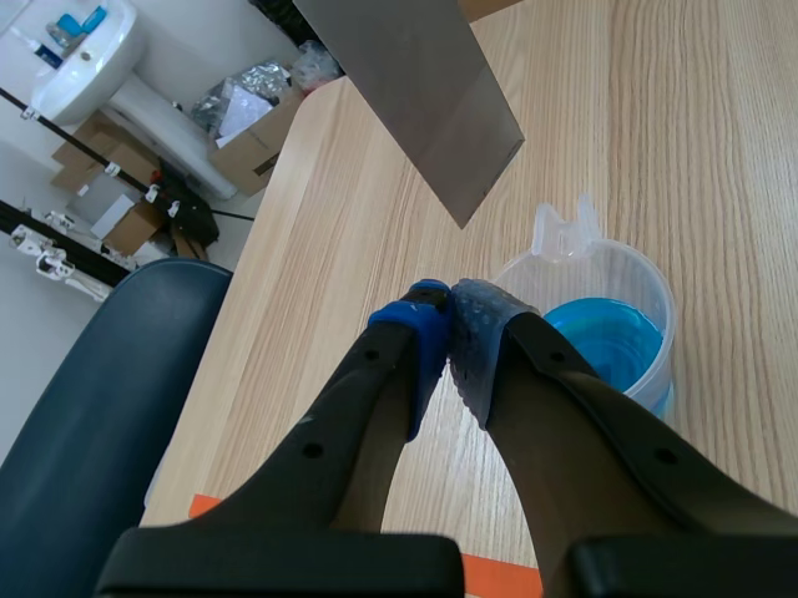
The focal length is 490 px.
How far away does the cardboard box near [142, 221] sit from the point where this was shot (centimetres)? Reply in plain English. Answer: Roughly 199.0 centimetres from the viewpoint.
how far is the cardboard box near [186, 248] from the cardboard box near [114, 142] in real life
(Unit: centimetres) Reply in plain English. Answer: It comes to 58.5 centimetres.
